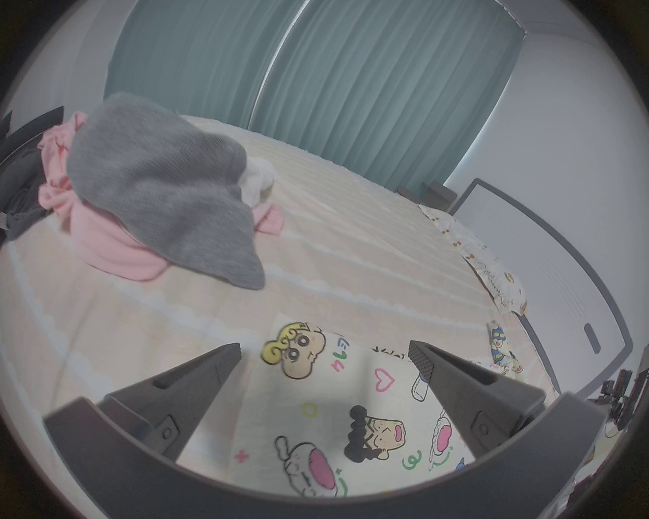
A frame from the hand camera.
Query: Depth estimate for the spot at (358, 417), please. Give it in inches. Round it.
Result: around 4 inches
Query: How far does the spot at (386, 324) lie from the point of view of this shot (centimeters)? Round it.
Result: around 19 centimeters
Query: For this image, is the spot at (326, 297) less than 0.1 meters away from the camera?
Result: nope
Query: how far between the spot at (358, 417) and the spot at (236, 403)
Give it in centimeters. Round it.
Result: around 9 centimeters
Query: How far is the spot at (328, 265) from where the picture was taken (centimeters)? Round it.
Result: around 23 centimeters
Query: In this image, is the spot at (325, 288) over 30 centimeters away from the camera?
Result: nope
